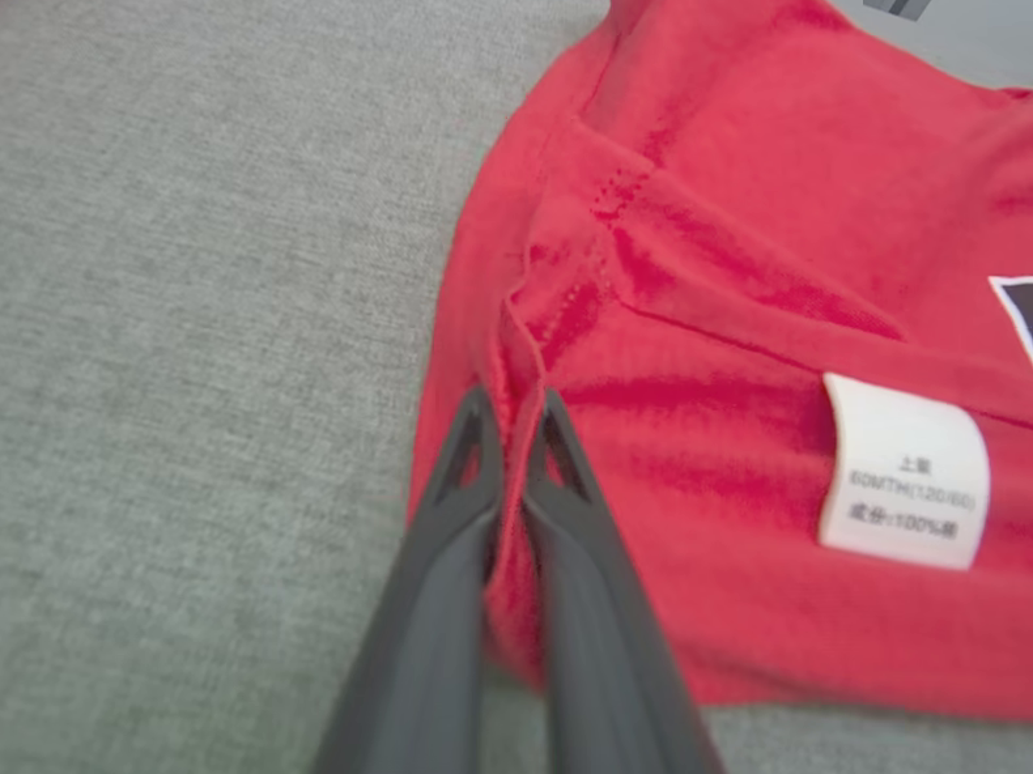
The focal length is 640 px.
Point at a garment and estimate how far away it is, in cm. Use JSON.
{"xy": [774, 212], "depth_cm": 15.6}
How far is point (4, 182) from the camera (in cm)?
12.7
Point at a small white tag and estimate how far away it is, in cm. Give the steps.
Pixel: (914, 483)
Edges: (885, 556), (914, 395)
Apparent size = √((914 - 885)² + (556 - 395)²) = 164 px
True size ≈ 3.0 cm
Depth = focal length · true size / apparent size = 640 · 3.0 / 164 = 11.7 cm
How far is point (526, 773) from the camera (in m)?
0.089
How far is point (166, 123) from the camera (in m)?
0.145
